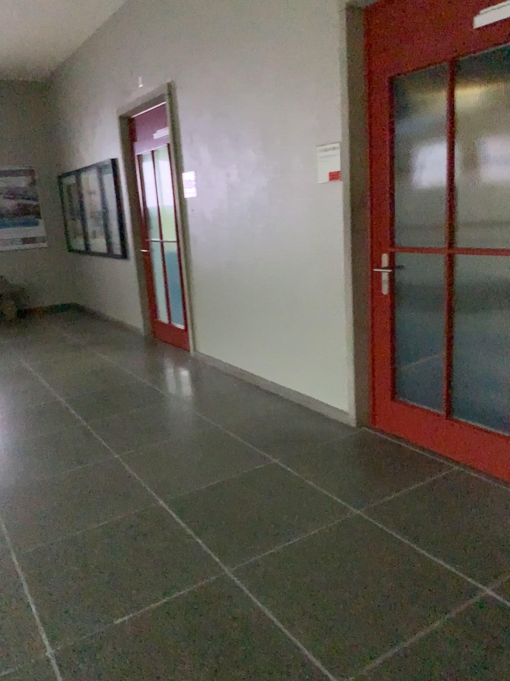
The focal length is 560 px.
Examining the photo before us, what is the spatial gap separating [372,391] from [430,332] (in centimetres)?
107

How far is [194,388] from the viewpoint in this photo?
4.48 metres

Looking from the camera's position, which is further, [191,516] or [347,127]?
[347,127]

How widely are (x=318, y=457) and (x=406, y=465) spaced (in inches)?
18.7

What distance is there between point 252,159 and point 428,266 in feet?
4.92

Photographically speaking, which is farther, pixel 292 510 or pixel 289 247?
pixel 289 247

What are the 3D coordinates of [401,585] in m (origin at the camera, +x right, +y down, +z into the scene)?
(0.54, 0.92, 2.06)

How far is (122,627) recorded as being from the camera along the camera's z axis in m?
1.94

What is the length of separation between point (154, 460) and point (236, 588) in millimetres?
1250

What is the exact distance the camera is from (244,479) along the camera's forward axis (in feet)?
9.68

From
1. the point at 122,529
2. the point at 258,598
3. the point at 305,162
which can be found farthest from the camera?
the point at 305,162

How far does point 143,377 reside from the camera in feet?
15.8

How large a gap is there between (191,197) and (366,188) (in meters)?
2.22

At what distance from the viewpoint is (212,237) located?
15.5ft

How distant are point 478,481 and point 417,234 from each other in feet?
6.75

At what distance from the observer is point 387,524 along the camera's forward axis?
2443mm

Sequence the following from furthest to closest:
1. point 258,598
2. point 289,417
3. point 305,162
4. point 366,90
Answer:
1. point 289,417
2. point 305,162
3. point 366,90
4. point 258,598

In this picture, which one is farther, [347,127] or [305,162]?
[305,162]

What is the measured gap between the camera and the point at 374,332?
3268 mm

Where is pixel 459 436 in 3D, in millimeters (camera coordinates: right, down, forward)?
(1082, 542, 2955)

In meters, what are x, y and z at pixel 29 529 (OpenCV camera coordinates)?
(-1.04, 0.91, 2.61)

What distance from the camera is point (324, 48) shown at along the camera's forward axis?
10.6 feet

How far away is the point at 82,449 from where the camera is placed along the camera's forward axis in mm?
3441
